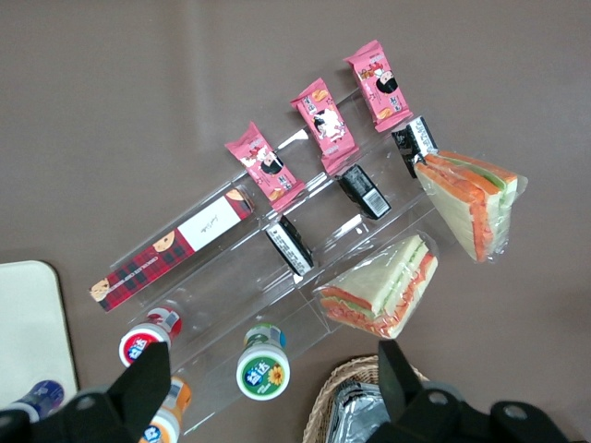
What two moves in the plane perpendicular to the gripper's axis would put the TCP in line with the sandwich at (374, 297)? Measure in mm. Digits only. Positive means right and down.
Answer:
81, 44
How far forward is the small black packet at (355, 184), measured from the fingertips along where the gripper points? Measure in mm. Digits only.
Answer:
296
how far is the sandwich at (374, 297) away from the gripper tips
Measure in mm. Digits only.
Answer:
207
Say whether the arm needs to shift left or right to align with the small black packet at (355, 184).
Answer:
right
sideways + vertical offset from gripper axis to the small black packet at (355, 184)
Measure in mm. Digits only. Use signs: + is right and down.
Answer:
78, -63
